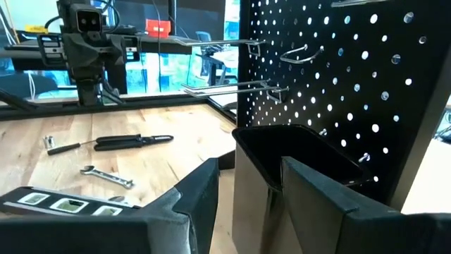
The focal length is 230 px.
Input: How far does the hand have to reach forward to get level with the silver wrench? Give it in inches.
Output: 10.0
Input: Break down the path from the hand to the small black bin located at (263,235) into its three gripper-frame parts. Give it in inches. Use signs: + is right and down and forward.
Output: [+0.6, +3.2, +1.5]
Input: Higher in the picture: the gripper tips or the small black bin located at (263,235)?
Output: the gripper tips
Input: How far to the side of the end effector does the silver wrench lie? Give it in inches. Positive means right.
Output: -10.3
